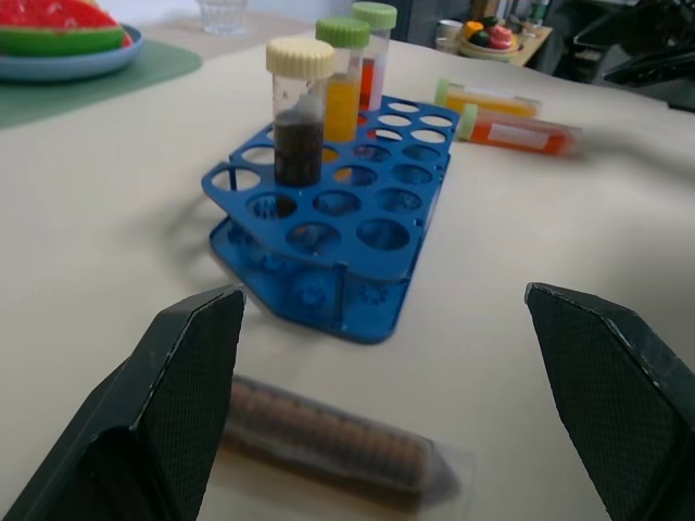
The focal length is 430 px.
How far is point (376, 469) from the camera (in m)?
0.155
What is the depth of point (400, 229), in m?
0.230
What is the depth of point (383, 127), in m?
0.332
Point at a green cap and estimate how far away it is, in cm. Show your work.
Pixel: (345, 33)
Edge pixels: (316, 33), (369, 33)
Size in the image = 369 - 316 = 53 px
Actual size ≈ 3.3 cm
Depth = focal length × actual size / size in the image = 430 × 3.3 / 53 = 26.8 cm
